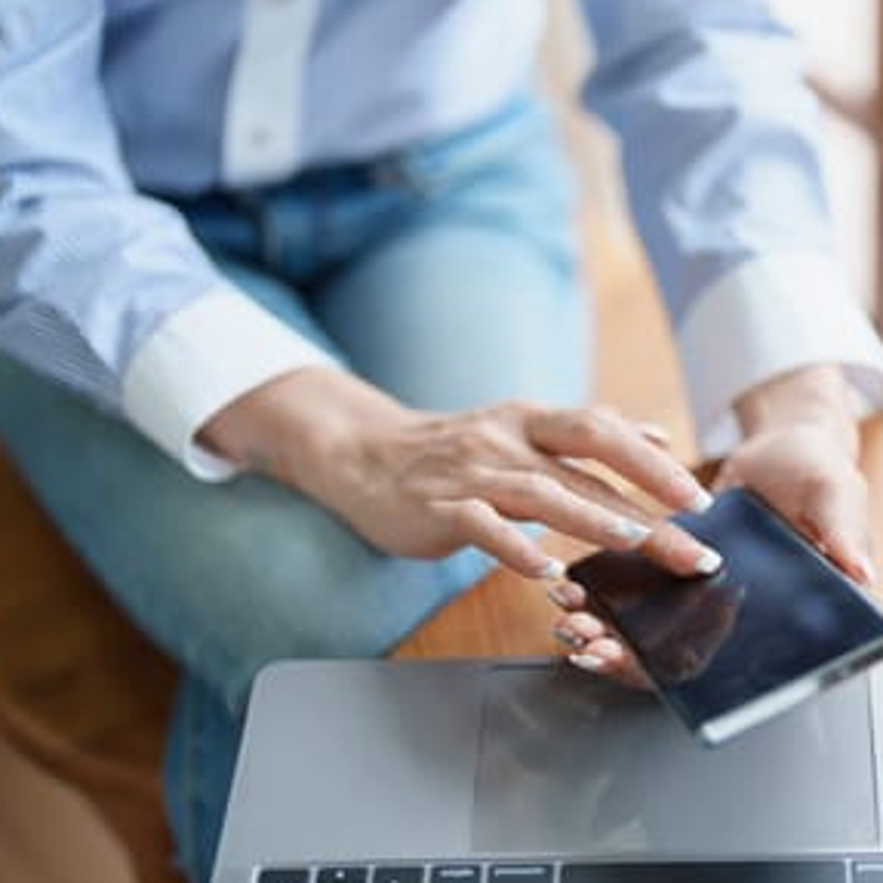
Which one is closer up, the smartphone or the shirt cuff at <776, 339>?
The smartphone is closer.
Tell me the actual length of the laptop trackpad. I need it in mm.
Best guess, 136 mm.
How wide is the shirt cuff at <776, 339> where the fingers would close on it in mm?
About 78 mm.
